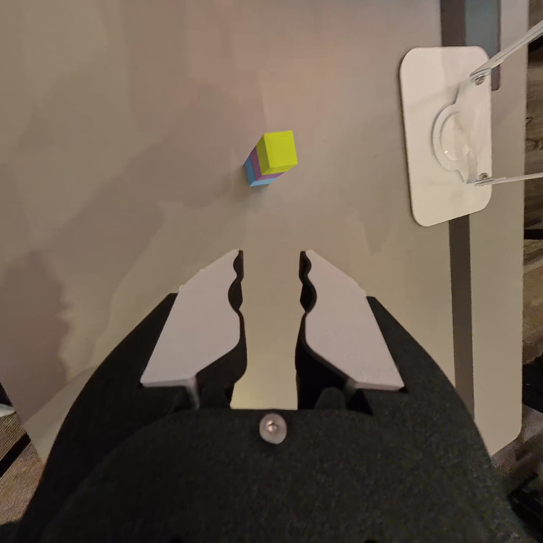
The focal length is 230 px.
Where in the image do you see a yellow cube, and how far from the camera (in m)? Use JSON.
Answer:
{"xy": [279, 151], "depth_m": 0.186}

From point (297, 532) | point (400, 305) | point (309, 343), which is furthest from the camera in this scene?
point (400, 305)

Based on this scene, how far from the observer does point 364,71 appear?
0.280 meters

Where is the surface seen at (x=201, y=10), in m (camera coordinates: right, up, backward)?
(-0.068, 0.251, -0.219)

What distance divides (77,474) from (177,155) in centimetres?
24.9

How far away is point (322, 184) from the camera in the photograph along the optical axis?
0.283 metres

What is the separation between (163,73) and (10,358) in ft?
0.987

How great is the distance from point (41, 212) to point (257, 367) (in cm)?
27.0

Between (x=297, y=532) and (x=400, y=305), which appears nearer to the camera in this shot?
(x=297, y=532)

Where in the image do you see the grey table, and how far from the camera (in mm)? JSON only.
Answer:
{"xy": [117, 146], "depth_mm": 214}

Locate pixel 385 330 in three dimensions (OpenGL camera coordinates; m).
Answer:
(0.039, -0.020, -0.078)

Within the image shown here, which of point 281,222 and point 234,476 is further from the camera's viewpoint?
point 281,222

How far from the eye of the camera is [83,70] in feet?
0.652

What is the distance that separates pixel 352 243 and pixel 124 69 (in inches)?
11.87

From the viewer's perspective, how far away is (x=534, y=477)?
2.075 m

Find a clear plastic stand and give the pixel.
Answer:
(446, 132)

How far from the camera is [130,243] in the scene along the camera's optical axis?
0.747 ft

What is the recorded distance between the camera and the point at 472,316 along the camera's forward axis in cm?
40.4

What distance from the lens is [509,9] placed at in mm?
336

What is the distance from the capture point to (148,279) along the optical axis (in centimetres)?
23.7

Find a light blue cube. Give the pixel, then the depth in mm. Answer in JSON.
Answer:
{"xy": [250, 175], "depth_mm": 241}
